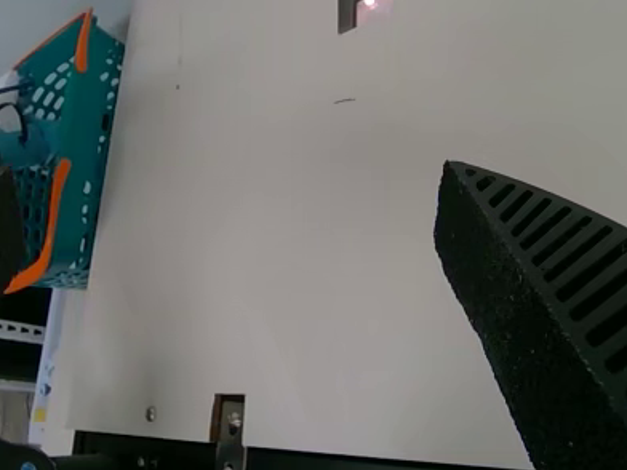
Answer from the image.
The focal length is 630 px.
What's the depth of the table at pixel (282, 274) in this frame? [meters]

0.537

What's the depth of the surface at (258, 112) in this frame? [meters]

0.609

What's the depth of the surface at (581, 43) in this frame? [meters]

0.416

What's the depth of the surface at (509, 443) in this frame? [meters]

0.389

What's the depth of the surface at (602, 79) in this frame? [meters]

0.403

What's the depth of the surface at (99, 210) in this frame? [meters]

0.761

